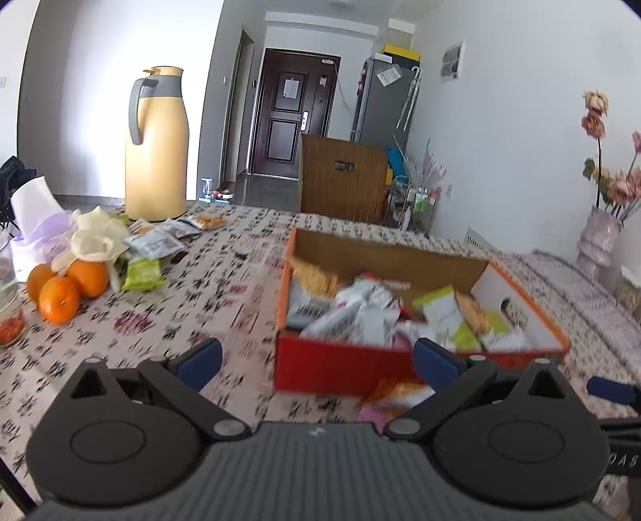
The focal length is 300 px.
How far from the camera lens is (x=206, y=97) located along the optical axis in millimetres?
2248

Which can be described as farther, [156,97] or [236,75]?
[236,75]

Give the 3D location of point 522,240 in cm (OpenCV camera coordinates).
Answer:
(92.9, -12.1, 112.7)

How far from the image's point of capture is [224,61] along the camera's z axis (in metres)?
2.40

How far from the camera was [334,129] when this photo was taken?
440.3 centimetres

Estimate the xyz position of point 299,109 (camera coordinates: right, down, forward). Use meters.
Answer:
(-0.286, -2.490, 4.271)

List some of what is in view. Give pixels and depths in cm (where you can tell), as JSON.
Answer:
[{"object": "yellow thermos", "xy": [156, 144], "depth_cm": 46.8}, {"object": "crumpled white bag", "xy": [95, 237], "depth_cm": 31.0}, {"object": "orange cardboard box", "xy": [332, 367], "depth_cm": 22.6}, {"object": "green packet", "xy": [142, 275], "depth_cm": 33.2}, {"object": "glass jar", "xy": [8, 304]}]

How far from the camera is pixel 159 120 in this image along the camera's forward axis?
45.2cm

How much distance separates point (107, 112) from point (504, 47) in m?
3.37

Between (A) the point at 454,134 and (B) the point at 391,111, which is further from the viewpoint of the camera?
(B) the point at 391,111

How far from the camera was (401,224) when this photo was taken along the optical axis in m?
2.19

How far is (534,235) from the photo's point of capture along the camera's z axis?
3.434 feet

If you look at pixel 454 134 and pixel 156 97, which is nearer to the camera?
pixel 156 97

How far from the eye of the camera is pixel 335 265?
44.0 cm

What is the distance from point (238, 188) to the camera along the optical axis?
3.74 m

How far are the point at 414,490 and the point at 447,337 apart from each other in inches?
11.26

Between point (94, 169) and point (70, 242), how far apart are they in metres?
3.10

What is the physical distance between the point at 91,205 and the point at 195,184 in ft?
4.34
